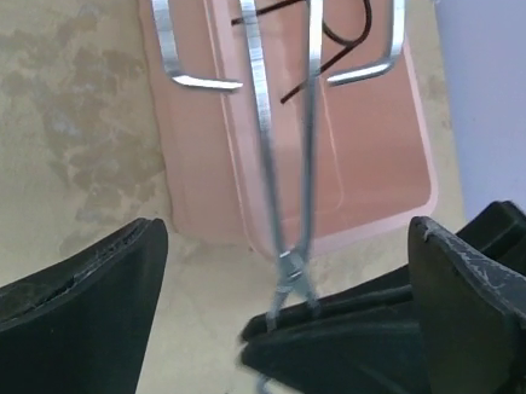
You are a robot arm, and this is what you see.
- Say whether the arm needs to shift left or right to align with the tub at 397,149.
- It's right for the tub at 397,149.
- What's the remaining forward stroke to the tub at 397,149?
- About 24 centimetres.
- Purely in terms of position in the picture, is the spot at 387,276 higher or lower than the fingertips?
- In the picture, the spot at 387,276 appears lower than the fingertips.
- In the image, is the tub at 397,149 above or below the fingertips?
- The tub at 397,149 appears above the fingertips in the image.
